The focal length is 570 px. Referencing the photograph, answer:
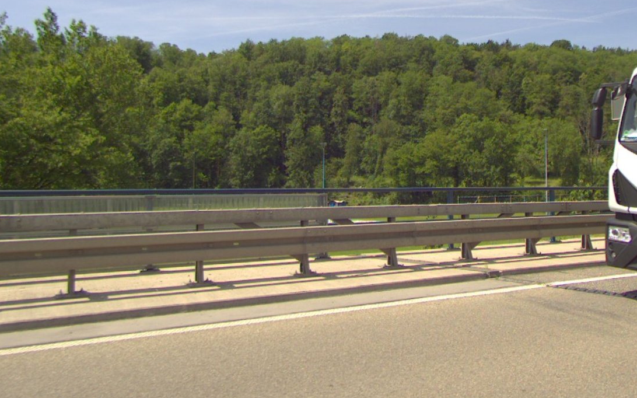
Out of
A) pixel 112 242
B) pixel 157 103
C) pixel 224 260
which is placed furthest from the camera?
pixel 157 103

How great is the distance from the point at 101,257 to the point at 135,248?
0.34 meters

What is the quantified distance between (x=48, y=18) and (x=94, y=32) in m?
2.12

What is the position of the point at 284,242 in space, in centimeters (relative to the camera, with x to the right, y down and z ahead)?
(-40, 49, 685)

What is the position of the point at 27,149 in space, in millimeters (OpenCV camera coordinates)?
(-11888, -1988, 24067)

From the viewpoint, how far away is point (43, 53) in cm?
2378

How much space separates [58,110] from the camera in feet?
67.2

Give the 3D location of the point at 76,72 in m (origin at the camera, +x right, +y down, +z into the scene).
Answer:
(-9.39, -4.74, 22.61)

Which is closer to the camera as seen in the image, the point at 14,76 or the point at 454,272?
the point at 454,272

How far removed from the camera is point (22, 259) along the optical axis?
5.66 m

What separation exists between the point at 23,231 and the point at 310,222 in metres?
3.30

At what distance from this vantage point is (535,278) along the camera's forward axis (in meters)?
7.33

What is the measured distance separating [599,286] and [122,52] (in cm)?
2217

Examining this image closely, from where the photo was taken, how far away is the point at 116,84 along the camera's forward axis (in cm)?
2411

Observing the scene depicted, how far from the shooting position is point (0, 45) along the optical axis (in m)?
22.6

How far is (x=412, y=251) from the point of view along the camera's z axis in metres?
8.87

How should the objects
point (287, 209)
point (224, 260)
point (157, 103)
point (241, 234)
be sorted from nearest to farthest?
point (241, 234) → point (287, 209) → point (224, 260) → point (157, 103)

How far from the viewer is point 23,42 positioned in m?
22.7

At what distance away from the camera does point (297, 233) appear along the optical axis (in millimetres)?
6999

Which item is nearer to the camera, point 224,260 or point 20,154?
point 224,260

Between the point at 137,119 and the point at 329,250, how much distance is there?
61.6 ft

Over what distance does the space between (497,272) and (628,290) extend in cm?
158

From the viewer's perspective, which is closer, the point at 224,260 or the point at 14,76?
the point at 224,260
